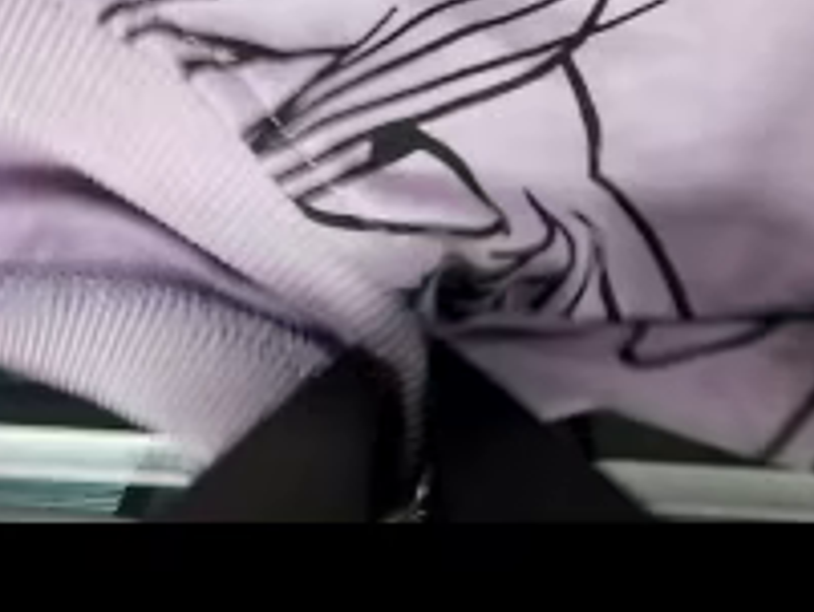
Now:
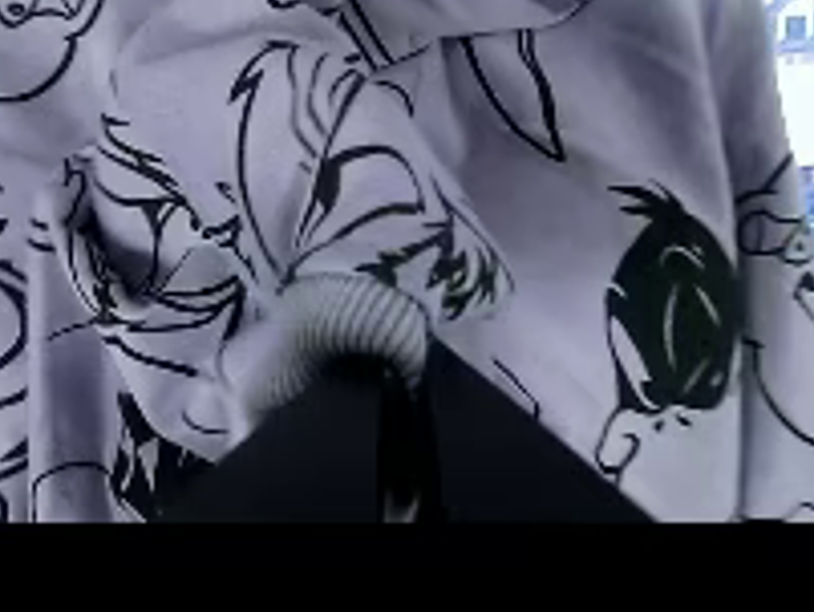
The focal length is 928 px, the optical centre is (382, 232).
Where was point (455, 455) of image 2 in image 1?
on the gripper
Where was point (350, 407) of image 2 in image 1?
on the gripper
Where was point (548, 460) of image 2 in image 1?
on the gripper
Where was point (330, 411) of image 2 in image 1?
on the gripper
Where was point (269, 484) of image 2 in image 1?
on the gripper
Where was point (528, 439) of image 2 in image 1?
on the gripper
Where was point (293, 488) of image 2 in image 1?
on the gripper
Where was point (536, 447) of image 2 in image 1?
on the gripper
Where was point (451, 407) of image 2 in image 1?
on the gripper
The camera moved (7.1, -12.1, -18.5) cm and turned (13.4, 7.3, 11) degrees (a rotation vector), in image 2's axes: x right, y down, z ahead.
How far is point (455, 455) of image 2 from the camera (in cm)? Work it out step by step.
In image 1: it moves with the camera, so can't triangulate
Depth ≈ 11.4 cm
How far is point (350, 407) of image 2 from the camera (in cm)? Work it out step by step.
In image 1: it moves with the camera, so can't triangulate
Depth ≈ 12.6 cm
